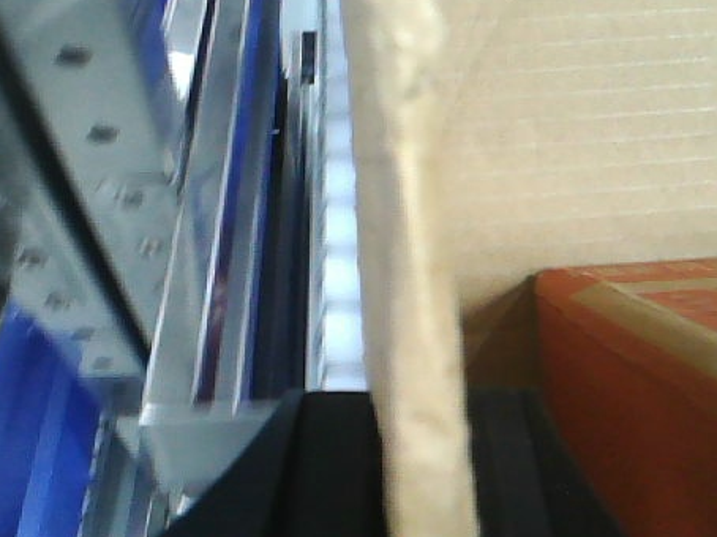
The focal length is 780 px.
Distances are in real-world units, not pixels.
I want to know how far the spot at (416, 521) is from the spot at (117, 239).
350 millimeters
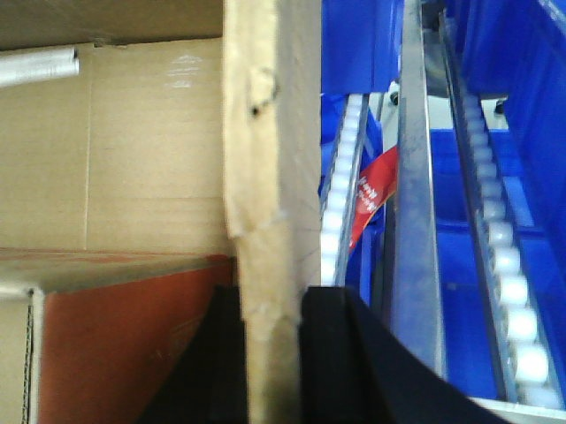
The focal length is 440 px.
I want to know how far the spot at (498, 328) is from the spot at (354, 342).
335 millimeters
